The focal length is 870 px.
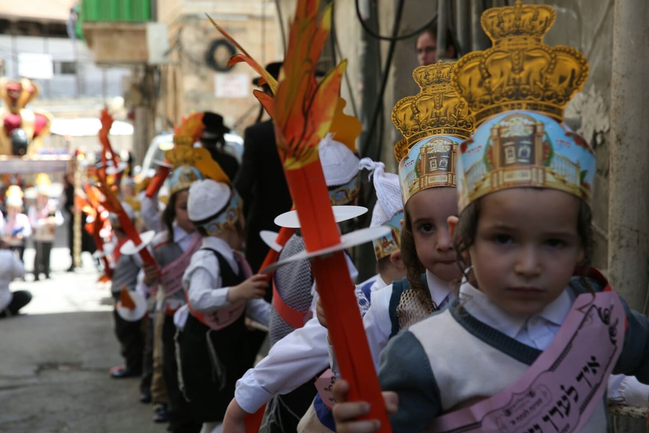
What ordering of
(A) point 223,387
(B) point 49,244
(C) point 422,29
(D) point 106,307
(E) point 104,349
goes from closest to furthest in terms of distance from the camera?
1. (A) point 223,387
2. (C) point 422,29
3. (E) point 104,349
4. (D) point 106,307
5. (B) point 49,244

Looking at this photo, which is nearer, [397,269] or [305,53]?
[305,53]

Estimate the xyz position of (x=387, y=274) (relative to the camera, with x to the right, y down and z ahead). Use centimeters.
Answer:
(20, 19, 279)

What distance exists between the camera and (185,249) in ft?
18.7

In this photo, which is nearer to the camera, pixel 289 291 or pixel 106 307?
pixel 289 291

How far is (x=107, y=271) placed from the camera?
8297mm

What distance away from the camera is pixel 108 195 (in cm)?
514

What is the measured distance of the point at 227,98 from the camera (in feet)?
58.4

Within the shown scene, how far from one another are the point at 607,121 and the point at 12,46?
41.6m

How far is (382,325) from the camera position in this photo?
225 centimetres

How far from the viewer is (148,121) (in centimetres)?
2611

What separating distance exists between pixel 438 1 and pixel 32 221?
1338 centimetres

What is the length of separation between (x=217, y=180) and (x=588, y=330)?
10.9 ft

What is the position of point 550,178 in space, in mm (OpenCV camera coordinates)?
(424, -71, 1634)

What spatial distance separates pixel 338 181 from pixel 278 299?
53 centimetres

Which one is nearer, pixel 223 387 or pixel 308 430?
pixel 308 430

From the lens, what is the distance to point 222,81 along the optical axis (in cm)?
1762

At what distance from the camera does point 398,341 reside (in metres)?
1.72

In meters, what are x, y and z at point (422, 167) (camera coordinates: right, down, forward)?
(0.25, -0.13, 2.26)

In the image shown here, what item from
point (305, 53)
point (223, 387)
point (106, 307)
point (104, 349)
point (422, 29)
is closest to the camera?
point (305, 53)

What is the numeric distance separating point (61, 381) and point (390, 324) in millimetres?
6754

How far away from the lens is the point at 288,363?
2.68 meters

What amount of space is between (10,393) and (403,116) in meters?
6.47
